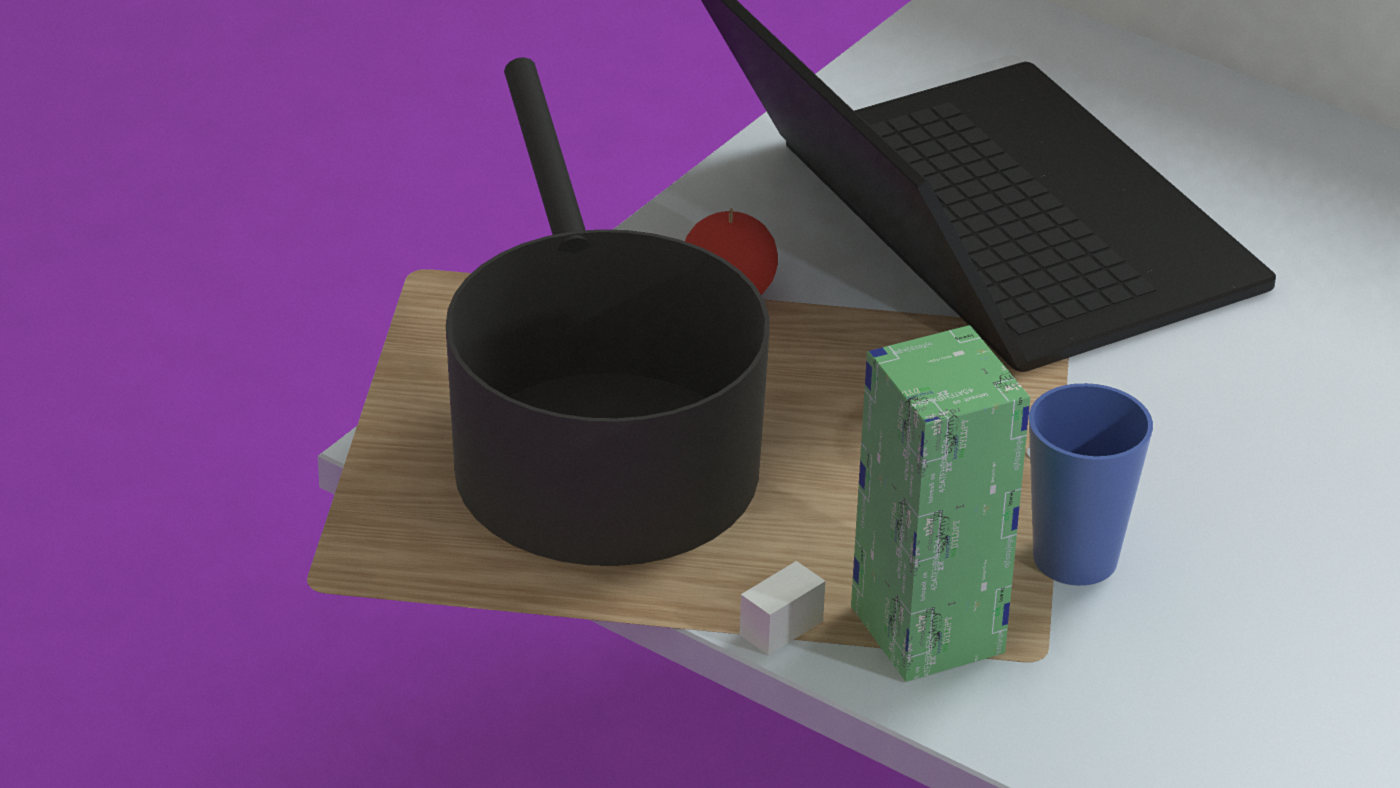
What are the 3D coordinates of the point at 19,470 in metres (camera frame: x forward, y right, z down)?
(3.269, -0.634, 0.071)

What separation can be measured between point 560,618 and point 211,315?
1.877ft

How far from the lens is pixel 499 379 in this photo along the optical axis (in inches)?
89.30

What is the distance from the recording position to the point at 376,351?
134.91 inches

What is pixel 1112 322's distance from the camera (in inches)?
92.48

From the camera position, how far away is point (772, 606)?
6.827ft

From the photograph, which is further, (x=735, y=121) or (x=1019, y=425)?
(x=735, y=121)

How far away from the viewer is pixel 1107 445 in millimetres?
2151

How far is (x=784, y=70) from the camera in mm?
2315

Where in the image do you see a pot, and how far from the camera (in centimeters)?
[603, 360], 229.9 centimeters

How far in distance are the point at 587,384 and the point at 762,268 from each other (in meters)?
0.147

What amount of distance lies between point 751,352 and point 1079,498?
243mm

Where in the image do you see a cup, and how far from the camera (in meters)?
[1084, 478], 2.089 meters

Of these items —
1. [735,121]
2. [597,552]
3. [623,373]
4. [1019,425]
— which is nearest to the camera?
[1019,425]

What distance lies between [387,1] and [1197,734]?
210.5cm

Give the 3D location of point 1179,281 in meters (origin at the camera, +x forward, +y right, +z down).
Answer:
(2.388, 0.326, -0.077)

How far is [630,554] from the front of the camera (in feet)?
7.062

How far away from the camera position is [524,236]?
3588 mm
